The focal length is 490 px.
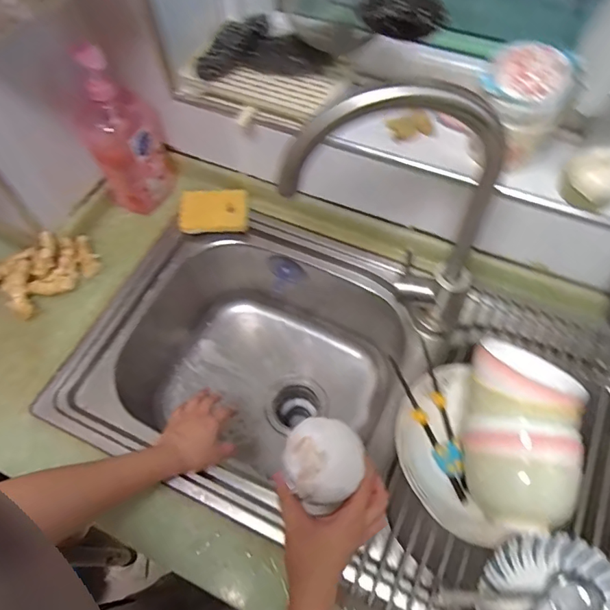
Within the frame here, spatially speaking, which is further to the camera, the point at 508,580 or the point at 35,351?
the point at 35,351

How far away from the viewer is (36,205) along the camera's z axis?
80.3 cm

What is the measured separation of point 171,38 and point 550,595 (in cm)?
105.5

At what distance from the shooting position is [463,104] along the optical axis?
0.392m

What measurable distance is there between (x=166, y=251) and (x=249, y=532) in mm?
458

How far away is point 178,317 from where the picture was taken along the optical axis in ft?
2.966

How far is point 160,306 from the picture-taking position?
2.765 feet

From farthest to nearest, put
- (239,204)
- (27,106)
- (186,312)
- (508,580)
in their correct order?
1. (186,312)
2. (239,204)
3. (27,106)
4. (508,580)

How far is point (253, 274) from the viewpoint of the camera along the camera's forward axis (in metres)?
0.858

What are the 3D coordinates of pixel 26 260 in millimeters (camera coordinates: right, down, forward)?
(-429, -68, 750)

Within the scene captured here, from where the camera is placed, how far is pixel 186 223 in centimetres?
81.6

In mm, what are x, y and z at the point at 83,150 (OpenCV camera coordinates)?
(-335, -234, 739)

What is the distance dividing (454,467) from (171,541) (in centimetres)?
34.3

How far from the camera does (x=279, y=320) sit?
0.959m

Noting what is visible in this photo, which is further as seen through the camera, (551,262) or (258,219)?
(258,219)

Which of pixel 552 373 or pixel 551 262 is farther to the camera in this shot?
pixel 551 262

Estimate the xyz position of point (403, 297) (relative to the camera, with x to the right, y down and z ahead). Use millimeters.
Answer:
(138, -10, 682)

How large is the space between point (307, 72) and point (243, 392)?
546 mm

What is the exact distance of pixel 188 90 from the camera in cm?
71.3

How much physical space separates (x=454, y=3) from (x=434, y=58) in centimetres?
34.3

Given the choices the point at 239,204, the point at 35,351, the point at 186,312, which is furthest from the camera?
the point at 186,312

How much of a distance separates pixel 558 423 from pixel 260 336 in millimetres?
575

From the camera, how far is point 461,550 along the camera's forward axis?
21.67 inches
